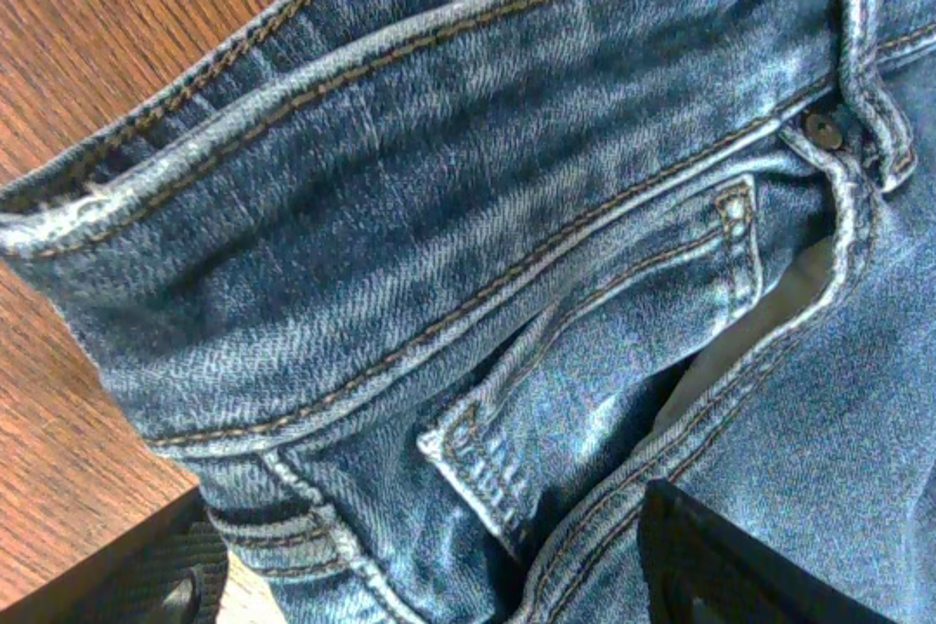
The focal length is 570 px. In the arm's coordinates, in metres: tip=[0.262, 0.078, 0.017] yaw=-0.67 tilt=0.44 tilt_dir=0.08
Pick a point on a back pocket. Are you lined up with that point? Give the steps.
Back pocket: pixel (541, 430)
Going straight down, the gripper lands at: (438, 513)
Offset right in the picture ~ 0.022 m
Offset up in the picture ~ 0.009 m
Picture right, in the arm's axes = (cos(yaw), sin(yaw)) = (cos(-0.67), sin(-0.67)) = (0.784, -0.621)
Picture up, in the arm's axes = (-sin(yaw), cos(yaw)) = (0.621, 0.784)
Move = offset right * picture right + offset up * picture up = 0.022 * (0.784, -0.621) + 0.009 * (0.621, 0.784) = (0.023, -0.007) m
New position = tip + move = (0.262, 0.078) + (0.023, -0.007) = (0.285, 0.071) m
Length of the move = sqrt(0.023**2 + (-0.007)**2) = 0.024 m
Lined up (within 0.02 m)? 0.024 >= 0.02, so no
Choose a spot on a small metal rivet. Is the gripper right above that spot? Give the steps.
Small metal rivet: pixel (822, 130)
Going straight down, the gripper lands at: (438, 513)
Offset right in the picture ~ 0.077 m
Offset up in the picture ~ 0.066 m
Picture right, in the arm's axes = (cos(yaw), sin(yaw)) = (cos(-0.67), sin(-0.67)) = (0.784, -0.621)
Picture up, in the arm's axes = (-sin(yaw), cos(yaw)) = (0.621, 0.784)
Move = offset right * picture right + offset up * picture up = 0.077 * (0.784, -0.621) + 0.066 * (0.621, 0.784) = (0.101, 0.004) m
New position = tip + move = (0.262, 0.078) + (0.101, 0.004) = (0.363, 0.082) m
Length of the move = sqrt(0.101**2 + 0.004**2) = 0.101 m
Lined up (within 0.02 m)? 0.101 >= 0.02, so no
